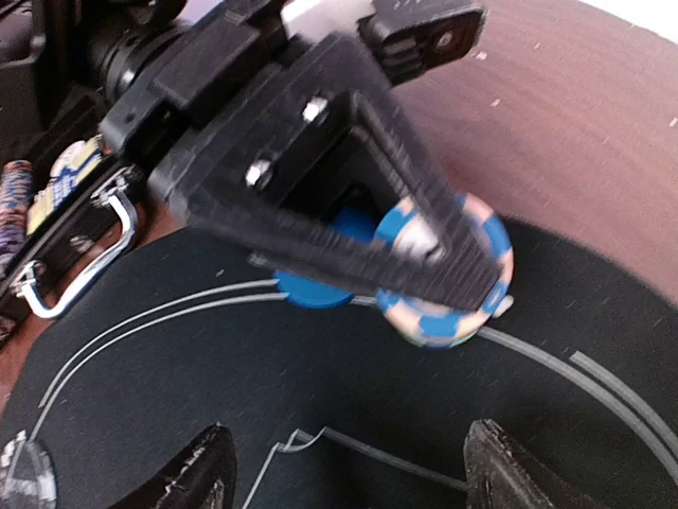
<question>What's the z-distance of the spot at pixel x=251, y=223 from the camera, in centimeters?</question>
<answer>About 8.1 cm.</answer>
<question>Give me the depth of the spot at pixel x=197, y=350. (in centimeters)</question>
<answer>About 14.9 cm.</answer>
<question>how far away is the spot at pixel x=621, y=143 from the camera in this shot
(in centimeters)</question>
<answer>About 15.2 cm.</answer>
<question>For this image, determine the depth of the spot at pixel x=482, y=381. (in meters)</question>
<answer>About 0.116 m.</answer>
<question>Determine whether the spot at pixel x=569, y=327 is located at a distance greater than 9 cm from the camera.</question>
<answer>Yes.</answer>
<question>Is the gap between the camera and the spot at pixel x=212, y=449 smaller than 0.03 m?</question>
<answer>No.</answer>
